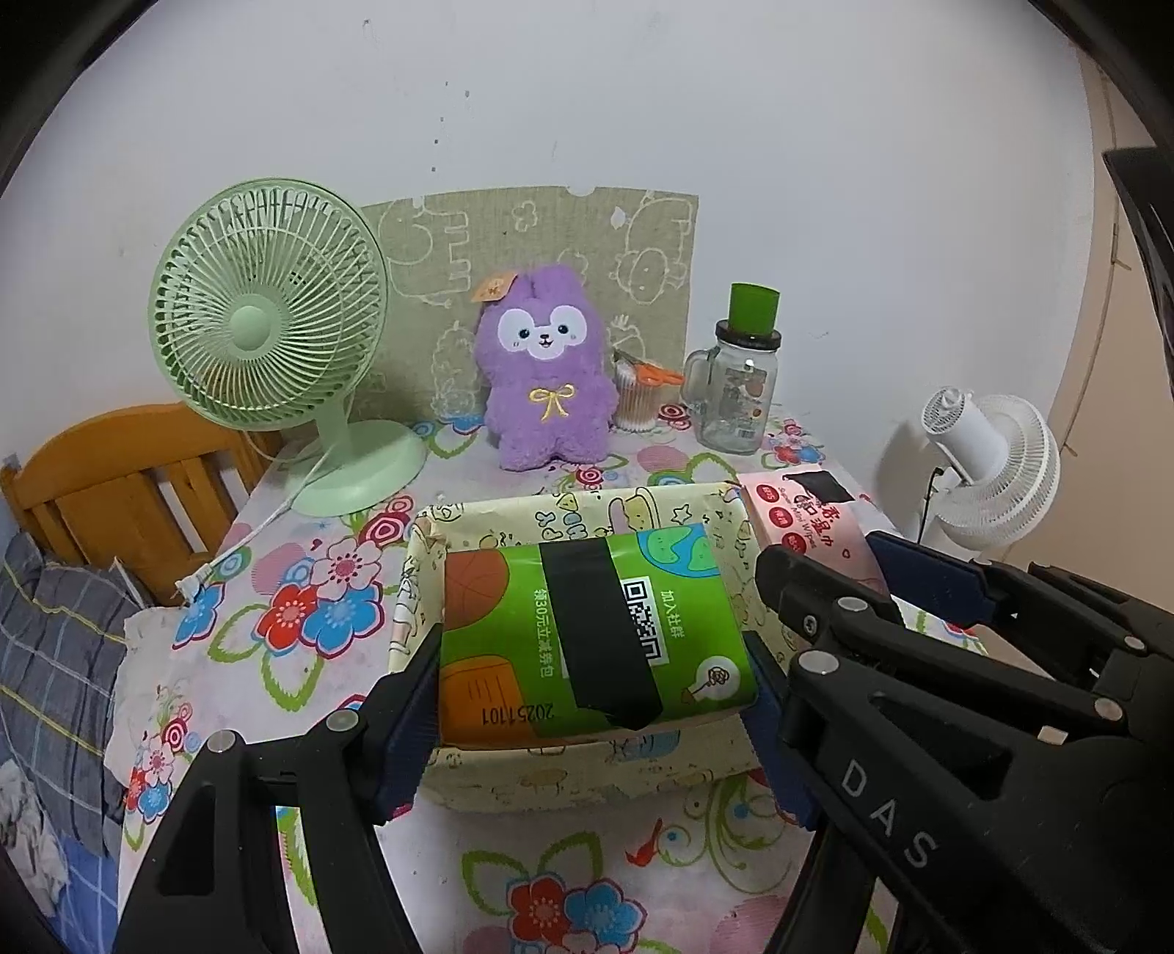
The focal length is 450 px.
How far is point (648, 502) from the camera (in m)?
0.271
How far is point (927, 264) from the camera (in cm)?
49.2
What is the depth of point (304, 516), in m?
0.397
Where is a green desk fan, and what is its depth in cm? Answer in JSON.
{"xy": [271, 286], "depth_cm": 22.8}
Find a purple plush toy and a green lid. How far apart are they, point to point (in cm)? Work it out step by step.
Purple plush toy: pixel (540, 339), depth ≈ 42.2 cm
Green lid: pixel (752, 303), depth ≈ 39.7 cm
Difference across the image ≈ 21.5 cm
Depth difference = 42.2 - 39.7 = 2.5 cm
Straight-line distance = √(difference across the image² + depth difference²) = √(21.5² + 2.5²) = 21.6 cm
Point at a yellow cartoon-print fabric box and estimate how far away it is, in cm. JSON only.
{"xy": [556, 776], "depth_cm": 15.6}
